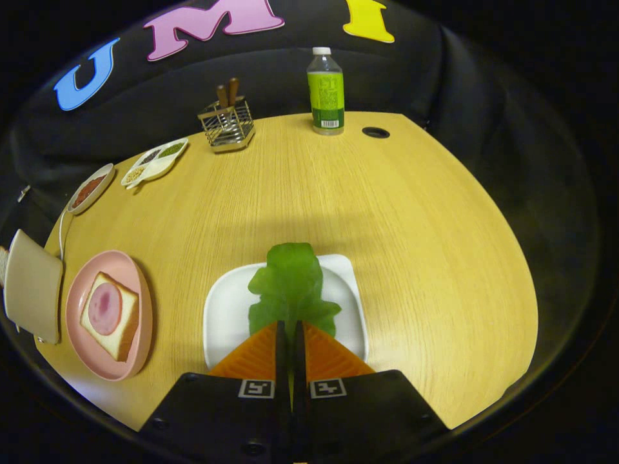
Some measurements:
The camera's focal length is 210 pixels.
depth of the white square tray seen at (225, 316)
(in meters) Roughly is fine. Approx. 0.18 m.
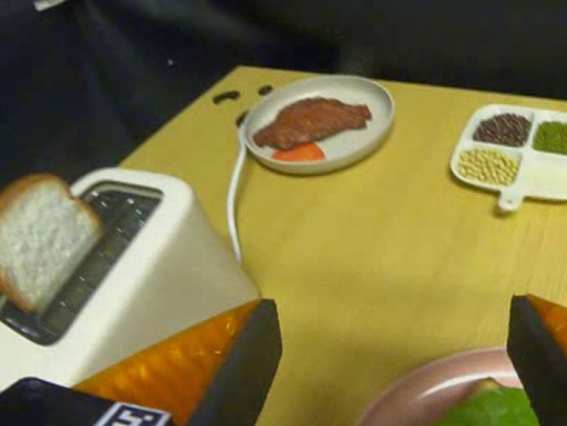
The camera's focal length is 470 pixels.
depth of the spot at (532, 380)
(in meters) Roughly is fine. Approx. 0.11 m.
